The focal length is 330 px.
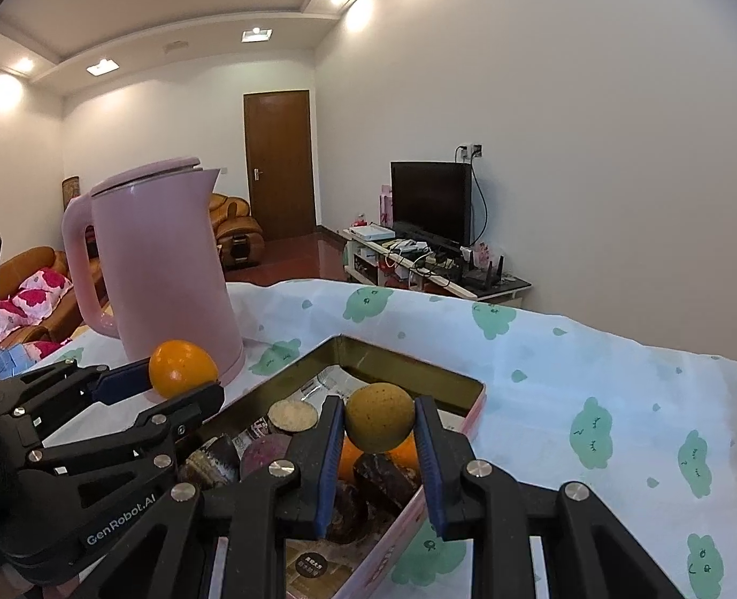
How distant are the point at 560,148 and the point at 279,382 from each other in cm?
144.4

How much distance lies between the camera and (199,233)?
10.85 inches

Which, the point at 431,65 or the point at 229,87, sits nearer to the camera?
the point at 431,65

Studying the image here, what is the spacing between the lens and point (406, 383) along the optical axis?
28.7 centimetres

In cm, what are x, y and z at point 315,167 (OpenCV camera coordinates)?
(-72.3, -180.1, 417.4)

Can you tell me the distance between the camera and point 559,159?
1.151 meters

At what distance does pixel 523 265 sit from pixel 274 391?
1.488 metres

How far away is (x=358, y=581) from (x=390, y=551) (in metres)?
0.029

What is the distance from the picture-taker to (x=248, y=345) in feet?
1.222

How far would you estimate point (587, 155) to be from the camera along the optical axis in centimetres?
102.1

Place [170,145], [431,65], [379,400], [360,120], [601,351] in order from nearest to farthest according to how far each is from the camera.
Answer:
[379,400] < [601,351] < [431,65] < [360,120] < [170,145]

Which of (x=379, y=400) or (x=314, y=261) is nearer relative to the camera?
(x=379, y=400)

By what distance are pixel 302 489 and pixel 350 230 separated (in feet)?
7.969

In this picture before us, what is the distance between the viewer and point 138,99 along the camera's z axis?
2.873m

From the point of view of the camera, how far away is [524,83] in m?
1.180

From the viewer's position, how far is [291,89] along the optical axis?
370.4cm

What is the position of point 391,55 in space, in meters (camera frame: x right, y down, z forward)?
(0.169, -1.946, 2.085)

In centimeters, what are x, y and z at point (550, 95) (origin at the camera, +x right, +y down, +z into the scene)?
(79.1, -92.1, 108.3)

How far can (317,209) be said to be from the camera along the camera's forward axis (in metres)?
4.373

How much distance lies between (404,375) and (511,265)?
4.766 ft

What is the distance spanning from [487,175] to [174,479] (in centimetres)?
178.2

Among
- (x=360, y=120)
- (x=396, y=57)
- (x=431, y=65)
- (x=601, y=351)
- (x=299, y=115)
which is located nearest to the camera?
(x=601, y=351)

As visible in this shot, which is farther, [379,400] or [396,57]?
[396,57]
